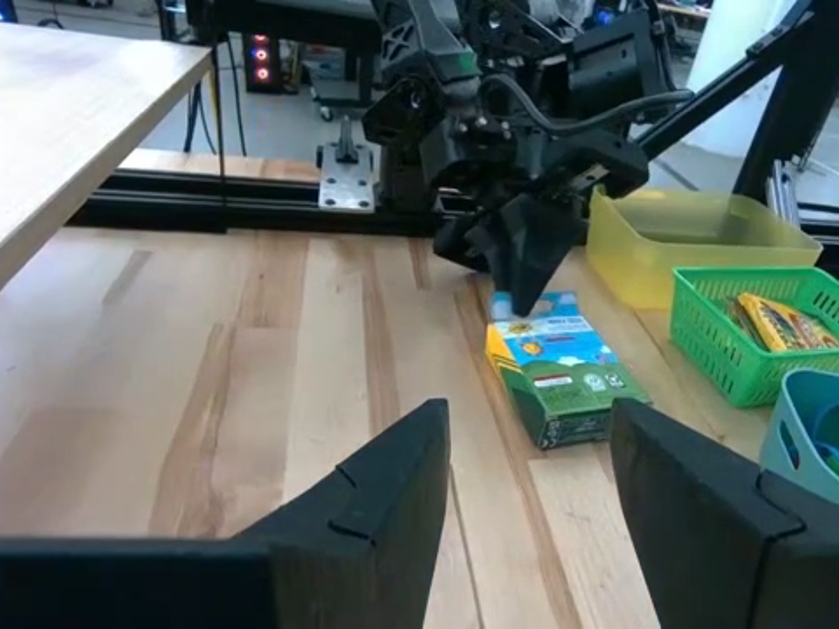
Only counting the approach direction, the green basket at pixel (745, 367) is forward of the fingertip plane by 9.6 in.
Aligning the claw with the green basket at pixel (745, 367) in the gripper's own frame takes 6.3 in to the right and 4.0 in down.
